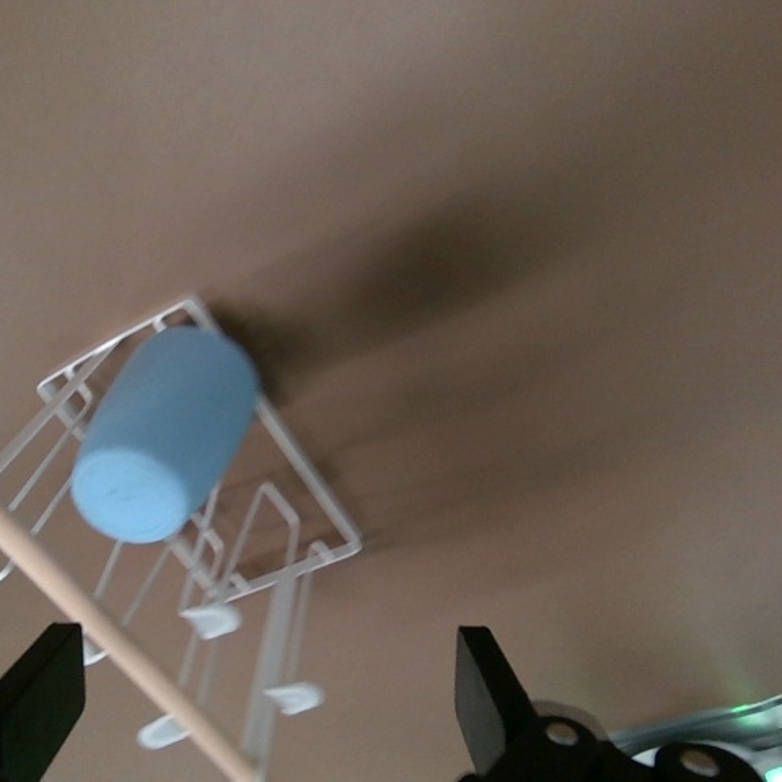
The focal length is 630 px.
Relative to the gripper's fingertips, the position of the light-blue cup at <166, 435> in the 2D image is higher.
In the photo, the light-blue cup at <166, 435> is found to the left of the gripper.
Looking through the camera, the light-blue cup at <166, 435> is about 28.5 centimetres away.
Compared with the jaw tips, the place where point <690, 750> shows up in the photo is lower.
